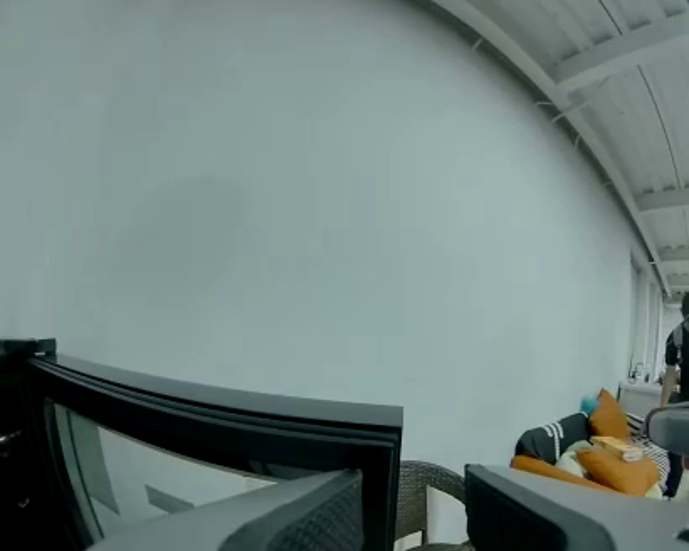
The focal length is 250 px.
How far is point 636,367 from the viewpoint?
149.2 cm

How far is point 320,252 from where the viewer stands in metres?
0.703

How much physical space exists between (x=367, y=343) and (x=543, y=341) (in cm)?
94.8

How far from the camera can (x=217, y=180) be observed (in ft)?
2.139

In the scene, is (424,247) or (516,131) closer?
(424,247)

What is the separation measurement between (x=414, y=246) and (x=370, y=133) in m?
0.399

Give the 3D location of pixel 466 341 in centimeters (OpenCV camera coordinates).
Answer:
(42.7, 22.6, 80.3)

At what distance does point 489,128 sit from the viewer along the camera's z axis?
106.2cm

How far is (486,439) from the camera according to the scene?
29.86 inches

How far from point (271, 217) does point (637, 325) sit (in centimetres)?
428.1

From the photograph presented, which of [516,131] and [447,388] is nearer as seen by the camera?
[447,388]

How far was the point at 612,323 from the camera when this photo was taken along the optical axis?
1.357 metres

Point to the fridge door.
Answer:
[219, 412]

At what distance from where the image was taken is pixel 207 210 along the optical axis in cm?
63.4

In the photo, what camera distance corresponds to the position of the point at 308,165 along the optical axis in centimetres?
73.4

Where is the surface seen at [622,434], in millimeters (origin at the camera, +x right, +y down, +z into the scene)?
(1853, 992, 822)

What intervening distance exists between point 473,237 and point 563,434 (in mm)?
1160

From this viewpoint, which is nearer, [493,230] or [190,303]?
[190,303]
